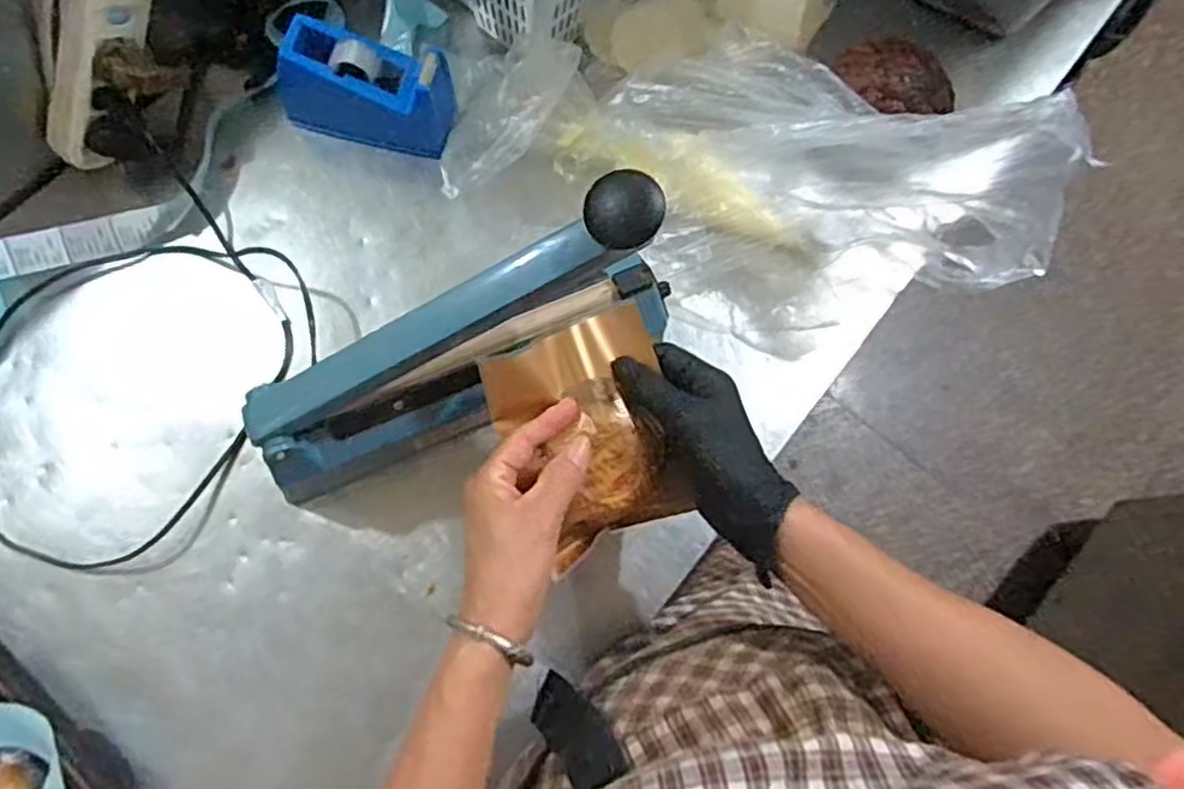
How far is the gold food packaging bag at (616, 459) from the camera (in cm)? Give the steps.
Edge pixels: (556, 332), (637, 525)
Physical size ≈ 12.8 cm
Apparent size = sqrt((637 - 556)^2 + (525 - 332)^2) = 209 px
Focal length ≈ 730 px
Depth = focal length * physical size / apparent size = 730 * 12.8 / 209 = 44.7 cm
